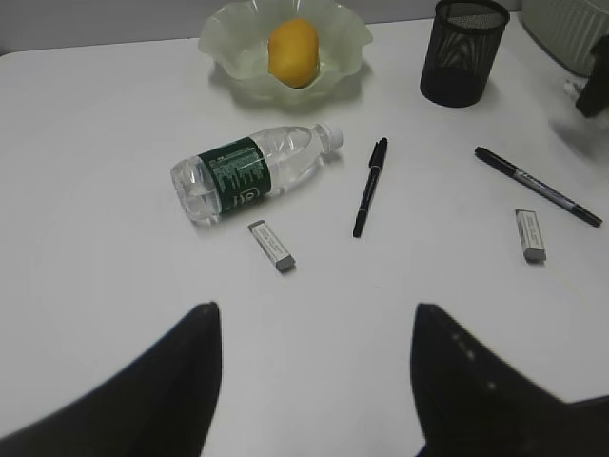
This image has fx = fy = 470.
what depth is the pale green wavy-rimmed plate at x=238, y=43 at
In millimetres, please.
623
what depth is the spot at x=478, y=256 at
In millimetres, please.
427
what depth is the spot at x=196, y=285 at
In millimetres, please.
403
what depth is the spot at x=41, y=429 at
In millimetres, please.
67
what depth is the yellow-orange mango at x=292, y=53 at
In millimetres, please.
553
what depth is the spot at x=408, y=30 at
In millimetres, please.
701
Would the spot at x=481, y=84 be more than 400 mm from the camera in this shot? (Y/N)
Y
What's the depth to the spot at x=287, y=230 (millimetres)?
444
